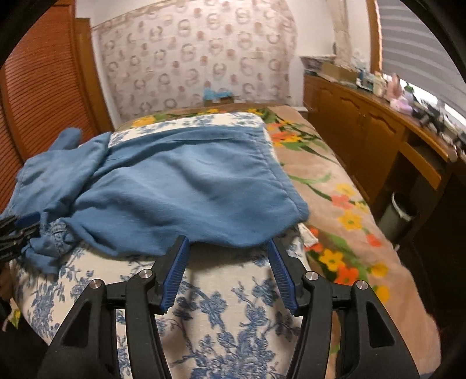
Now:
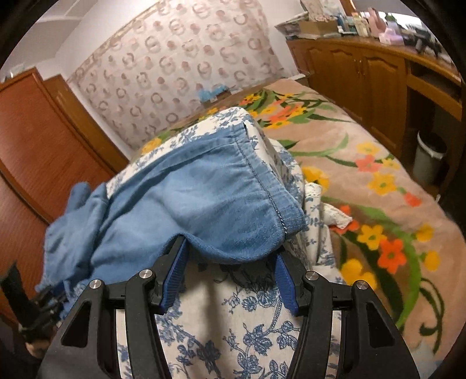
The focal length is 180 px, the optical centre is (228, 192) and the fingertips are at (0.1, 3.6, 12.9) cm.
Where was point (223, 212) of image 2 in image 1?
[246, 185]
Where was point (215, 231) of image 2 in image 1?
[237, 198]
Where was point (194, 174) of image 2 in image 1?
[211, 152]
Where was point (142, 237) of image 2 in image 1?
[149, 189]
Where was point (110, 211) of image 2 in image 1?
[108, 161]
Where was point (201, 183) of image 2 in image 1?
[218, 161]
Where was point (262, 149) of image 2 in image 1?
[274, 154]
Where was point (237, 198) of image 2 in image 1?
[258, 180]
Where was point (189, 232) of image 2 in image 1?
[208, 196]
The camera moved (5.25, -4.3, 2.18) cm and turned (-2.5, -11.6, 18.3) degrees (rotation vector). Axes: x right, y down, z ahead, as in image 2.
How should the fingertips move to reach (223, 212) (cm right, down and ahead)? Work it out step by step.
Same point in image 1: (246, 185)
Lens distortion: small
With the camera's turn undone = (246, 185) rotated by (2.5, 11.6, -18.3) degrees = (279, 165)
Parallax in x = 279 - 223 = 56 px
Pixels from centre = 279 - 228 = 51 px
Depth = (focal length × move right - pixels from centre × move ahead) / parallax = (180 × 5.25 - 51 × 2.18) / 56 = (945 - 111.18) / 56 = 833.82 / 56 = 14.9 cm
Right of the camera = (x - centre x) × depth / focal length = (223 - 228) × 14.9 / 180 = -0.4 cm
Down from the camera = (y - centre y) × depth / focal length = (212 - 192) × 14.9 / 180 = 1.7 cm
Offset = (right, down, depth) - fingertips = (-0.4, 1.7, 14.9) - (0.1, 3.6, 12.9) = (-0.5, -1.9, 2.0) cm
If I closed now, would that point be between the fingertips? no
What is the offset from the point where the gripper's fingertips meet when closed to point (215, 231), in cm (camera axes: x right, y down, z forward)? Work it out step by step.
Same point in image 1: (237, 198)
Lens distortion: small
With the camera's turn undone = (237, 198) rotated by (2.5, 11.6, -18.3) degrees = (274, 181)
Parallax in x = 274 - 215 = 59 px
Pixels from centre = 274 - 228 = 46 px
Depth = (focal length × move right - pixels from centre × move ahead) / parallax = (180 × 5.25 - 46 × 2.18) / 59 = (945 - 100.28) / 59 = 844.72 / 59 = 14.3 cm
Right of the camera = (x - centre x) × depth / focal length = (215 - 228) × 14.3 / 180 = -1.0 cm
Down from the camera = (y - centre y) × depth / focal length = (231 - 192) × 14.3 / 180 = 3.1 cm
Offset = (right, down, depth) - fingertips = (-1.0, 3.1, 14.3) - (0.1, 3.6, 12.9) = (-1.1, -0.5, 1.4) cm
If I closed now, would that point be between the fingertips? maybe
